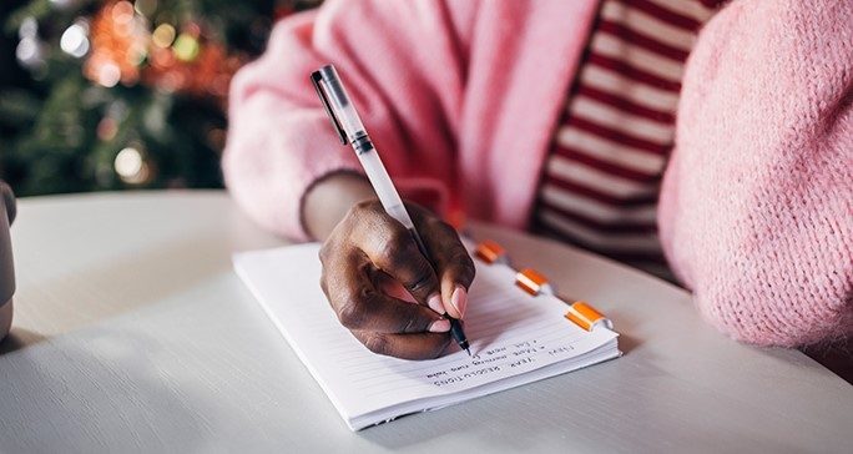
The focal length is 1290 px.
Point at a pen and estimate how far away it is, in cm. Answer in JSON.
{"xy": [368, 162], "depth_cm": 61.4}
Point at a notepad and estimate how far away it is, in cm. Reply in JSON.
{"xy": [435, 383], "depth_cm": 56.0}
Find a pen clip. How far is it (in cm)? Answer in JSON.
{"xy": [327, 106], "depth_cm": 61.4}
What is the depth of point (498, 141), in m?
0.827
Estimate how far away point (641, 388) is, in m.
0.572
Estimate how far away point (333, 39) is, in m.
0.802
